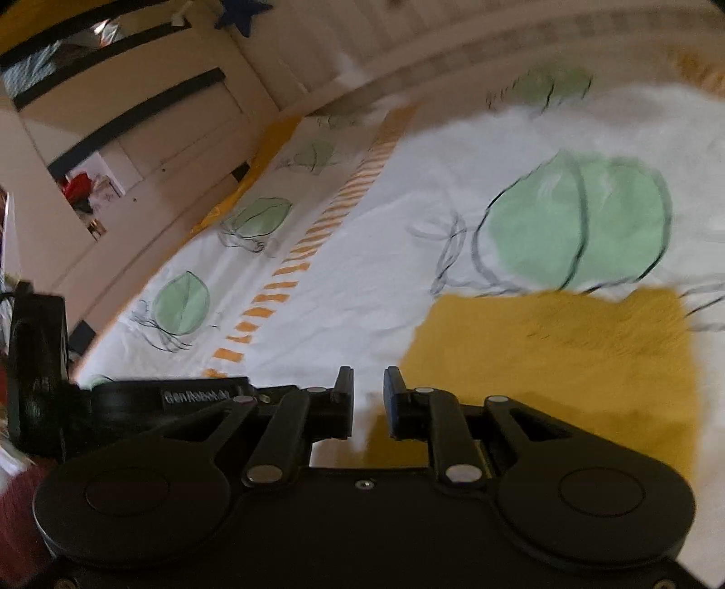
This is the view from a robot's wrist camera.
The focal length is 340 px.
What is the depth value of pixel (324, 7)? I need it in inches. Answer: 32.3 in, roughly.
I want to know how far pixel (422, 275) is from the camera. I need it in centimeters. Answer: It's 37.5 cm away.
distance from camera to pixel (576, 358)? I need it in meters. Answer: Depth: 0.193 m.
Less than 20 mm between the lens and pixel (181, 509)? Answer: no
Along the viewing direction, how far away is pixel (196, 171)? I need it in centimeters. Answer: Close to 93.1 cm.
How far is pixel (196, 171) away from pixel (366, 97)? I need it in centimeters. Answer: 61.7 cm or so.
